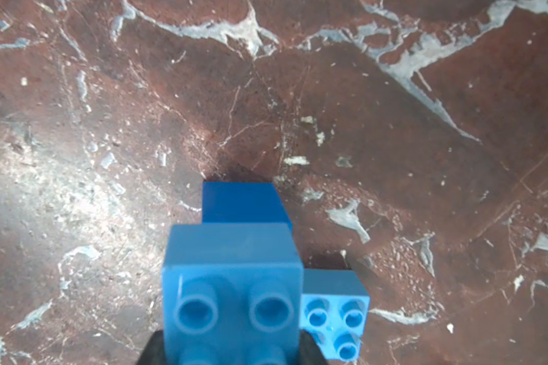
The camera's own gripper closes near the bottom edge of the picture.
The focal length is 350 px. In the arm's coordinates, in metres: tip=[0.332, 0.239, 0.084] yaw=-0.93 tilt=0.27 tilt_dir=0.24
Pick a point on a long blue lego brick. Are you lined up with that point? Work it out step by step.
Long blue lego brick: pixel (233, 329)
Where the gripper would land: (231, 348)
Offset right in the picture ≈ -0.001 m
Offset up in the picture ≈ 0.015 m
Picture right, in the arm's axes = (cos(yaw), sin(yaw)) = (cos(-0.93), sin(-0.93)) = (0.598, -0.802)
Picture up, in the arm's axes = (-sin(yaw), cos(yaw)) = (0.802, 0.598)
Move = offset right × picture right + offset up × picture up = -0.001 × (0.598, -0.802) + 0.015 × (0.802, 0.598) = (0.011, 0.010) m
Goal = tip + move = (0.332, 0.239) + (0.011, 0.010) = (0.343, 0.249) m
Length of the move = √(0.011² + 0.010²) = 0.015 m
Lined up (within 0.02 m)? 0.015 < 0.02, so yes
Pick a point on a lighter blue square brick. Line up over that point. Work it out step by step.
Lighter blue square brick: pixel (335, 313)
Where the gripper would land: (231, 348)
Offset right in the picture ≈ 0.052 m
Offset up in the picture ≈ -0.032 m (as if seen from straight overhead; perspective puts the point's pixel above the landing spot)
Picture right, in the arm's axes = (cos(yaw), sin(yaw)) = (cos(-0.93), sin(-0.93)) = (0.598, -0.802)
Picture up, in the arm's axes = (-sin(yaw), cos(yaw)) = (0.802, 0.598)
Move = offset right × picture right + offset up × picture up = 0.052 × (0.598, -0.802) + (-0.032) × (0.802, 0.598) = (0.005, -0.061) m
Goal = tip + move = (0.332, 0.239) + (0.005, -0.061) = (0.337, 0.178) m
Length of the move = √(0.005² + (-0.061)²) = 0.061 m
Already lined up (within 0.02 m)? 0.061 ≥ 0.02, so no
